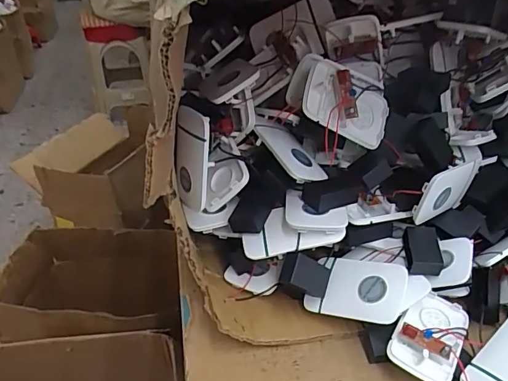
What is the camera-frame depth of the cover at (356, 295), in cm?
42.9
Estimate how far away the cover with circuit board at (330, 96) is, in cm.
44.3
